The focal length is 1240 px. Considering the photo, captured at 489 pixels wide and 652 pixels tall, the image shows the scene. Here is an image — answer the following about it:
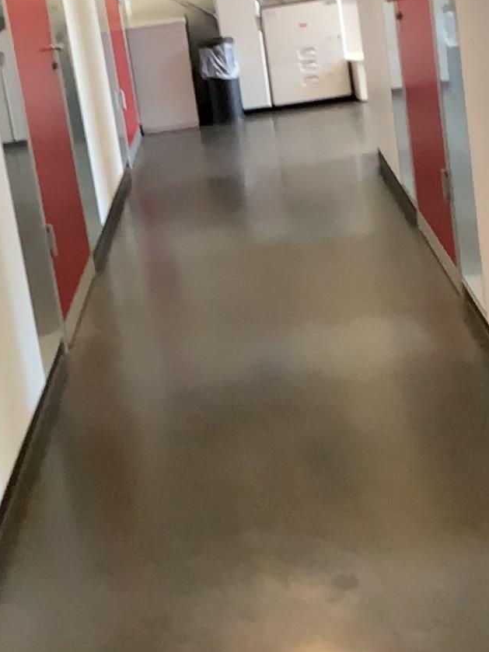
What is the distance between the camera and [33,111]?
14.8 feet

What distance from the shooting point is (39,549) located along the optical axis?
3.28 m

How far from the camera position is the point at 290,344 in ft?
14.5

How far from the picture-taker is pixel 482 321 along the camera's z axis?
165 inches

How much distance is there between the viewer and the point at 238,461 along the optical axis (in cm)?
362

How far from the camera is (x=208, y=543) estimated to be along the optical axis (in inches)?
126

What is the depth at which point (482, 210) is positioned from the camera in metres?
3.80

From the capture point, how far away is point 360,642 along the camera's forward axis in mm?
2722
